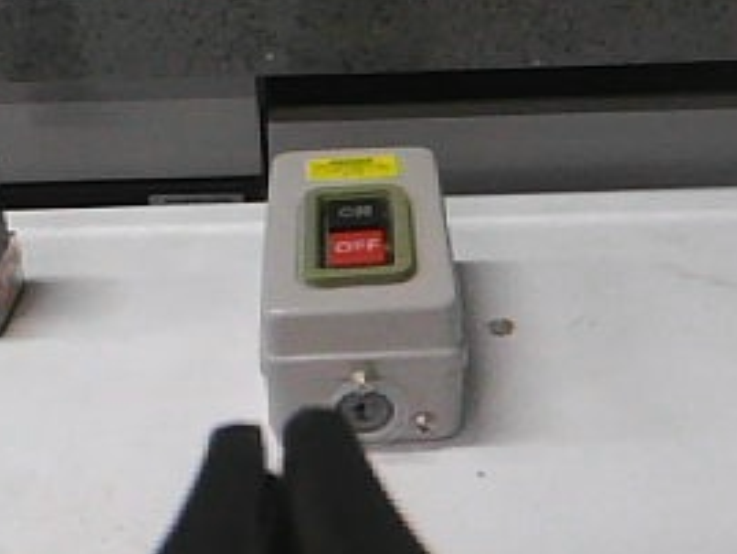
Which one is farther, camera-wise: pixel (x=294, y=503) or pixel (x=223, y=261)?
(a) pixel (x=294, y=503)
(b) pixel (x=223, y=261)
=> (b)
When you look at this photo, can you tell me which of the two, pixel (x=658, y=50) or pixel (x=354, y=506), is positioned farther away from the camera that took it?
(a) pixel (x=658, y=50)
(b) pixel (x=354, y=506)
=> (a)
Pixel (x=464, y=418) vs pixel (x=469, y=64): is the first one farther from the camera?
(a) No
(b) Yes
=> (a)
